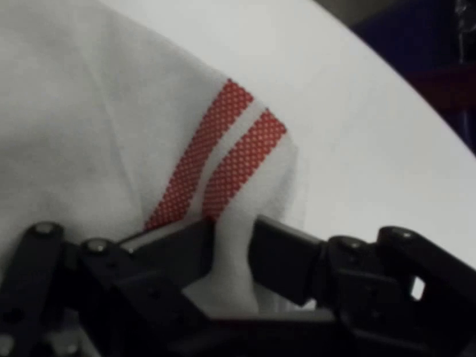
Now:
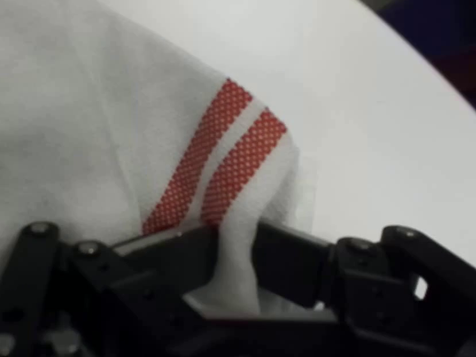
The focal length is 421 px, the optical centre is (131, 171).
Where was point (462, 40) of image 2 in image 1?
[436, 62]
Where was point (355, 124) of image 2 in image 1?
[399, 196]
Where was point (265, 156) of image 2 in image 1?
moved
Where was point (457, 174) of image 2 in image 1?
out of view
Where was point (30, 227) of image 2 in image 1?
moved
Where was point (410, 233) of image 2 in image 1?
on the gripper
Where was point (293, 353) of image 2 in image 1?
on the gripper
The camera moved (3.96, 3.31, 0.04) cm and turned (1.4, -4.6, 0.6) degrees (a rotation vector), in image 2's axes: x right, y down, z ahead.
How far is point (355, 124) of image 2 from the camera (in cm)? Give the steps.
In image 1: (399, 196)
Lens distortion: small
With the camera's turn undone = (399, 196) rotated by (-1.4, 4.6, -0.6) degrees = (450, 205)
Disparity in x = 450 - 355 = 95 px
Pixels from centre = 450 - 131 = 319 px
Depth = (focal length × move right - pixels from centre × move ahead) / disparity = (421 × 3.96 - 319 × 0.04) / 95 = (1667.16 - 12.76) / 95 = 1654.4 / 95 = 17.4 cm
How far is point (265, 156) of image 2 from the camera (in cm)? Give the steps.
In image 1: it moved, so can't triangulate
Depth ≈ 14.0 cm
